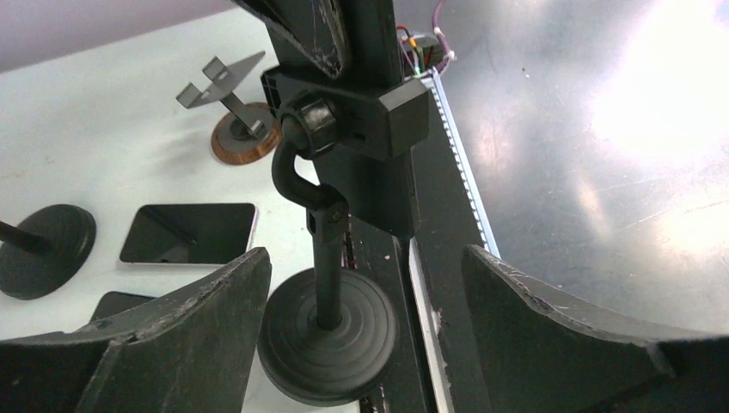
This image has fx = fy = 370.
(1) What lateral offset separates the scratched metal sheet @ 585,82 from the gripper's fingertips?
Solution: 9.3 inches to the right
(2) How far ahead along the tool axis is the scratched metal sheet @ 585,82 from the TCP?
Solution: approximately 10.6 inches
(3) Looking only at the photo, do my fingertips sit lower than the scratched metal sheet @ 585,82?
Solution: yes
